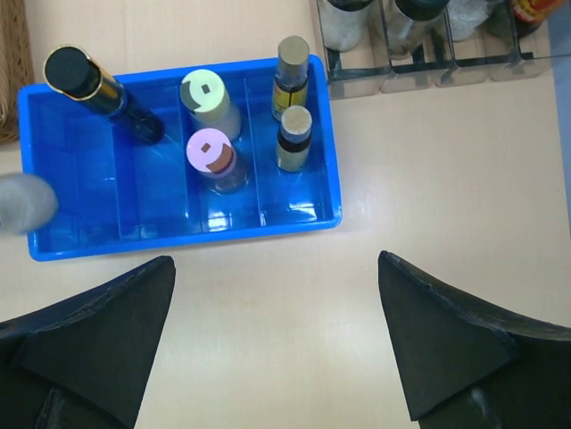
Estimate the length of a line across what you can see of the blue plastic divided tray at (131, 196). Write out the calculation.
True size ≈ 19.6 cm
Edges: (168, 70), (187, 244)
Size in pixels = √((187 - 168)² + (244 - 70)²) = 175 px
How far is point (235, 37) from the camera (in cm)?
48.5
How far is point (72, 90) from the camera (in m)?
0.30
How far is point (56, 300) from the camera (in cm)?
45.9
